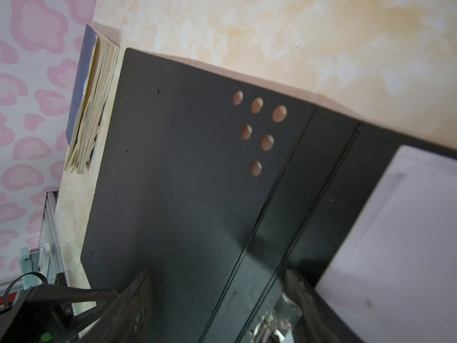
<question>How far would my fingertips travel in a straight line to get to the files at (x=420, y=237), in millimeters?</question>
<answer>82 mm.</answer>
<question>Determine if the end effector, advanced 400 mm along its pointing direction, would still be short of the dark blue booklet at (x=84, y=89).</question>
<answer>Nope.</answer>
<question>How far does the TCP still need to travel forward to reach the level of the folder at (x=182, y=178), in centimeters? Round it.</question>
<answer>7 cm.</answer>
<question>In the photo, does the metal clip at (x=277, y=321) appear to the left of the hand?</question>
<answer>Nope.</answer>
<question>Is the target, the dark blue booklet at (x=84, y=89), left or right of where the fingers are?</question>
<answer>Left.</answer>
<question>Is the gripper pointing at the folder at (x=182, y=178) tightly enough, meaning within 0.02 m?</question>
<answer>Nope.</answer>
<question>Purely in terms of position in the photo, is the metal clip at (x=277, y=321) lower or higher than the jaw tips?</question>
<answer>Lower.</answer>
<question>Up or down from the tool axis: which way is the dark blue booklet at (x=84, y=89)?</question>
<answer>Up.</answer>
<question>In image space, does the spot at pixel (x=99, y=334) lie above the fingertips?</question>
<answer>Nope.</answer>
